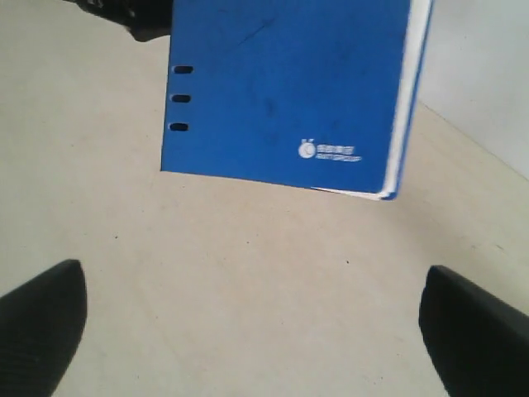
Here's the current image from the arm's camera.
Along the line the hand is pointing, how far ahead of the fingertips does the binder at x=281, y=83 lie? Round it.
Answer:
0.04 m
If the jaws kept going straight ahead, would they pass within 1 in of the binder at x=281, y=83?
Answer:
No
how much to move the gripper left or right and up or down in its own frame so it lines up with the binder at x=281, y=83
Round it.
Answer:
0.01 m right; 0.06 m up
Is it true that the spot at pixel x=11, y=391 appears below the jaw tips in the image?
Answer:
Yes
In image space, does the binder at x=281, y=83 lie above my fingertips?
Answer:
Yes
